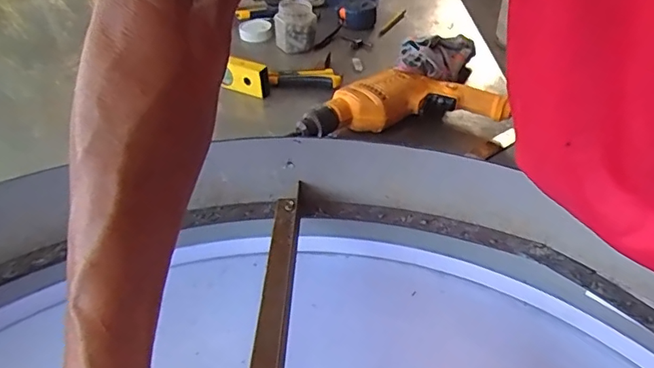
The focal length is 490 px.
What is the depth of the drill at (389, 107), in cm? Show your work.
Edge pixels: (297, 123), (509, 104)
True size: about 32.3 cm
Apparent size = sqrt((509 - 297)^2 + (123 - 104)^2) = 213 px
Distance = focal length * true size / apparent size = 490 * 32.3 / 213 = 74.3 cm
